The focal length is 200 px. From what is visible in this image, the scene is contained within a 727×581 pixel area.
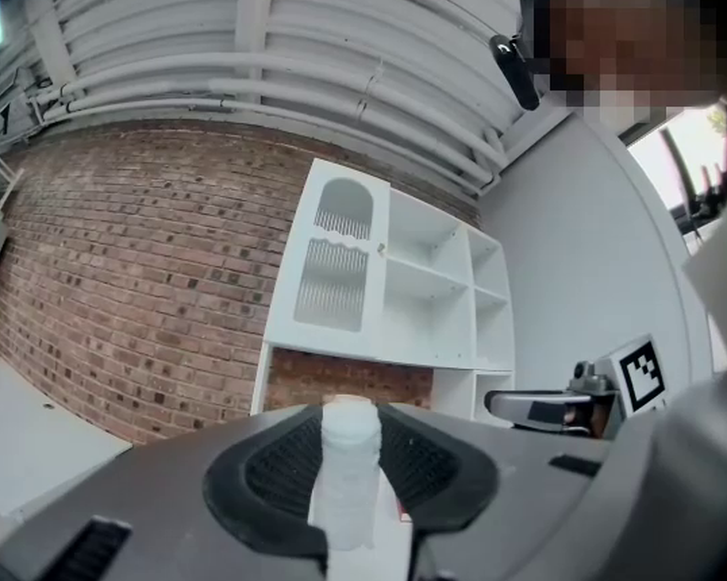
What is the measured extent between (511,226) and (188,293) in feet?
6.390

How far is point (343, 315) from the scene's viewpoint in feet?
1.763

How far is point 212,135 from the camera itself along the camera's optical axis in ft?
2.944

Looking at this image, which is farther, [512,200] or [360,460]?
[512,200]

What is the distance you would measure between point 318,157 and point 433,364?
126.9 cm

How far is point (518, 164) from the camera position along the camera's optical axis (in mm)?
1271

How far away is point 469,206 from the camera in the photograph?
1.592 metres

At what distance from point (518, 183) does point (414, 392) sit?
164.6 cm

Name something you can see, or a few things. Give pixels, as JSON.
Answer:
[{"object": "small white bottle", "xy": [350, 473]}, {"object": "window", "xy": [695, 160]}]

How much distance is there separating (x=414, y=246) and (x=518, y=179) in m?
1.133

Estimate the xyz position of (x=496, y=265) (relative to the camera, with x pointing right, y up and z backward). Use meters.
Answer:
(0.707, 0.138, -0.990)

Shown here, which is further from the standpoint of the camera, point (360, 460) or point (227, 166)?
point (227, 166)

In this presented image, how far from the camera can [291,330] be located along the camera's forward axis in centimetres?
47.1

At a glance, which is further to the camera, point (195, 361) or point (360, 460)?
point (195, 361)

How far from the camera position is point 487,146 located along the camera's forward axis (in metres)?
1.055

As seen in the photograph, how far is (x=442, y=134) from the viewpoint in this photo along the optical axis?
115.2cm

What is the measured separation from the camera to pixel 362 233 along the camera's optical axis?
0.643 m

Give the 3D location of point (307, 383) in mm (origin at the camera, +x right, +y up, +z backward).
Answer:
(-218, -365, -736)
